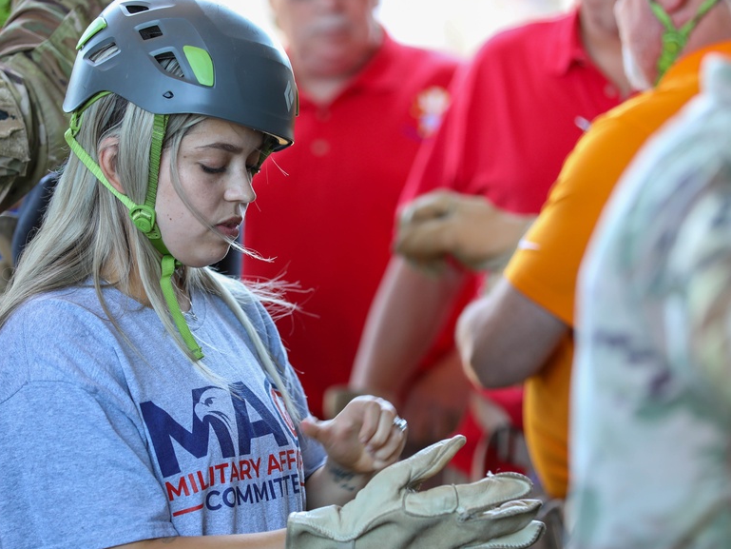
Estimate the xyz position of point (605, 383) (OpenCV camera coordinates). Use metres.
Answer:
(0.26, 0.12, 2.43)

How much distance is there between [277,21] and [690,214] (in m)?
6.50

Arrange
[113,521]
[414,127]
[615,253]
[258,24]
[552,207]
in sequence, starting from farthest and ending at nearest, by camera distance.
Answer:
[414,127], [552,207], [258,24], [113,521], [615,253]

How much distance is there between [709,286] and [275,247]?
5.75 metres

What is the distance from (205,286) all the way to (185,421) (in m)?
0.73

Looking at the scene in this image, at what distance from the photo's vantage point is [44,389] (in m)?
3.59

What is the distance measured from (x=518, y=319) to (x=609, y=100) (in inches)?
71.6

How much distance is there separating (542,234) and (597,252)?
259 cm

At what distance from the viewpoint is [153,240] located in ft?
13.2

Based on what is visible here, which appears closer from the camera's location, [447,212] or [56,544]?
[56,544]

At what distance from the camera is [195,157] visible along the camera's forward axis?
3.98 m

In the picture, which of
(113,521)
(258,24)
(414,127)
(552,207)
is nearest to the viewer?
(113,521)

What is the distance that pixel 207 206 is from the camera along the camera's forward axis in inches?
157

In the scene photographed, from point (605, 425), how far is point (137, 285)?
70.5 inches

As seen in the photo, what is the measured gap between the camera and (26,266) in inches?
159

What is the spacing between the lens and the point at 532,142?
672 cm

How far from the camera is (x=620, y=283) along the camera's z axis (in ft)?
7.81

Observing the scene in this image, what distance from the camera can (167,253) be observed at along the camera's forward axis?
13.4 ft

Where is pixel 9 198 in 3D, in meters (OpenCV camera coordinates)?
(-0.75, -0.16, 4.65)

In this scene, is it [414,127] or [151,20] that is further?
[414,127]

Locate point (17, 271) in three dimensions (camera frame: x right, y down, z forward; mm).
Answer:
(-642, -5, 4084)

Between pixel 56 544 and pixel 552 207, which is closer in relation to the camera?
pixel 56 544

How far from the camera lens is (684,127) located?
240 centimetres
